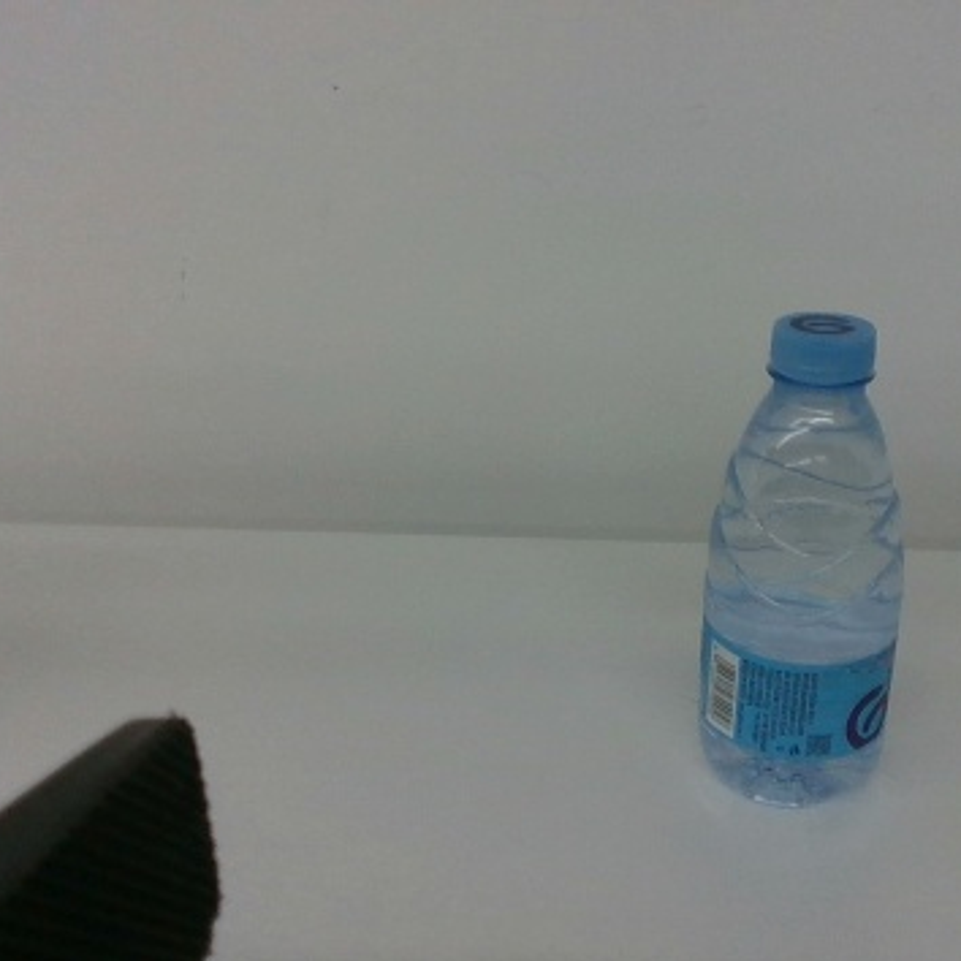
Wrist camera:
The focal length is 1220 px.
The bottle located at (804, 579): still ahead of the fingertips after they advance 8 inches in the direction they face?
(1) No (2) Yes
2
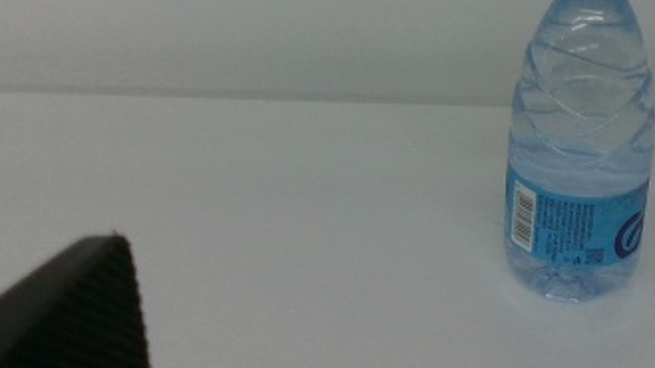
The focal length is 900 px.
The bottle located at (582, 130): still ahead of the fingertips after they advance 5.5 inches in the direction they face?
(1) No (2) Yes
2
